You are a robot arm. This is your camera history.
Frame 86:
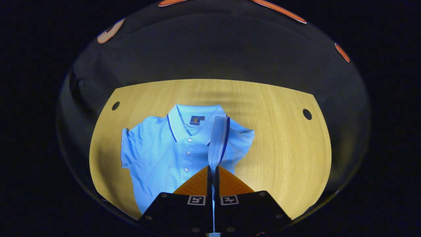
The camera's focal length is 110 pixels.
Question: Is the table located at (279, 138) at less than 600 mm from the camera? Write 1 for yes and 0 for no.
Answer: 1

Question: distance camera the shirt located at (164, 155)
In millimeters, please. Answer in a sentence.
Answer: Its depth is about 247 mm.

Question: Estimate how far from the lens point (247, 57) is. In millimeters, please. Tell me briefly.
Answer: Somewhere near 258 mm.

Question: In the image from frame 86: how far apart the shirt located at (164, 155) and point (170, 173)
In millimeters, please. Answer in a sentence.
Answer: I'd say 57 mm.

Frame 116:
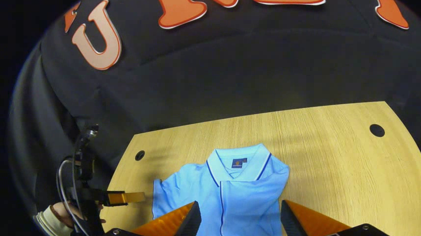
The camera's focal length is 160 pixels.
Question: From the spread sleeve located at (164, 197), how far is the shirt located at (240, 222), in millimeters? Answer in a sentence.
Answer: That's roughly 232 mm.

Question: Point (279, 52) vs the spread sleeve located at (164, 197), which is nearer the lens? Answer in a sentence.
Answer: Point (279, 52) sits closer.

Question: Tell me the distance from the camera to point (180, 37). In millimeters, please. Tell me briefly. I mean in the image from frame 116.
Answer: 328 mm from the camera.

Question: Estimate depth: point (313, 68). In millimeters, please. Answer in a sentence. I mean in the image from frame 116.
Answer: I'd say 333 mm.

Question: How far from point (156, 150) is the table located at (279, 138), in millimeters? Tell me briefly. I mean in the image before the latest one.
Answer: Somewhere around 360 mm.

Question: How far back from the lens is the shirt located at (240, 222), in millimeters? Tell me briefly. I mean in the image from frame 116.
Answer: Depth: 253 mm.

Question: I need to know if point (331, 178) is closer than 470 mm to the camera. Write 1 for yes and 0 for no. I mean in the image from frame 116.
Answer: 1

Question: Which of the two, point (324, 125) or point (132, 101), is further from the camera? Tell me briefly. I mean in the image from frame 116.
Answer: Looks like point (132, 101).

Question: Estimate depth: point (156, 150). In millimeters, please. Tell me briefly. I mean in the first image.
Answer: 253 mm, roughly.

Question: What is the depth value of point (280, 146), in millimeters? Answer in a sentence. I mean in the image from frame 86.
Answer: That's 255 mm.

